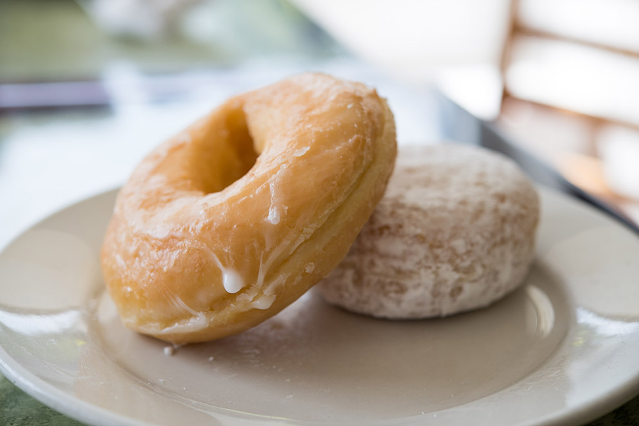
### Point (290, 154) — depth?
Around 26.6 centimetres

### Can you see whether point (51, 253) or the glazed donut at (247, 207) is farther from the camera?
Point (51, 253)

